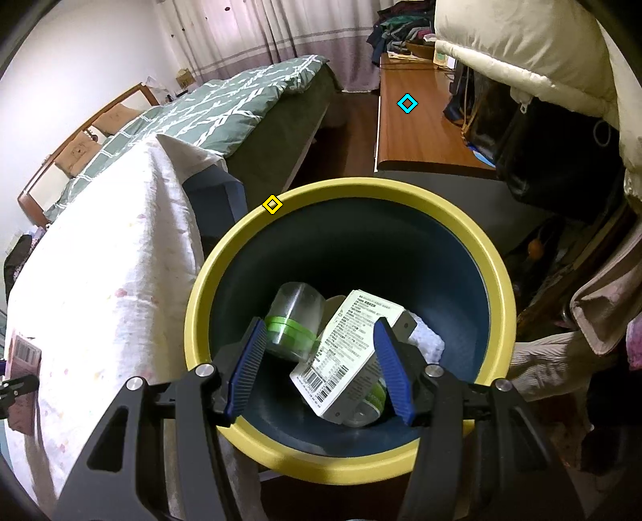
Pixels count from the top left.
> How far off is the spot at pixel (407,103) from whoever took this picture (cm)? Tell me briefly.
Somewhere near 58.6 cm.
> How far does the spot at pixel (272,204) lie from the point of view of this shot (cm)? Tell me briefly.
Roughly 21.5 cm.
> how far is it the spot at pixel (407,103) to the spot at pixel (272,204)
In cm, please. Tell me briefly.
~63.7 cm
